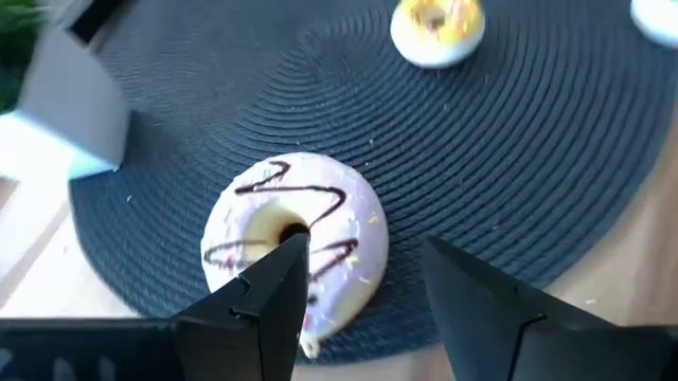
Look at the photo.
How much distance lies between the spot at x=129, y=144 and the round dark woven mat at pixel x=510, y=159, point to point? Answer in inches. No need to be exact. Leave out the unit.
9
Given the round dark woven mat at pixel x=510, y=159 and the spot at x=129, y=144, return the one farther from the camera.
spot at x=129, y=144
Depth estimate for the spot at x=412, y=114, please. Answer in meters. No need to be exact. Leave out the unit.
0.18
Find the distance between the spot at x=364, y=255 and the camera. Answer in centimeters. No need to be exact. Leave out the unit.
13
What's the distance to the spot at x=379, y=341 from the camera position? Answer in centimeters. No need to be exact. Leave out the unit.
14
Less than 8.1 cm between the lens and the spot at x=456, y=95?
no
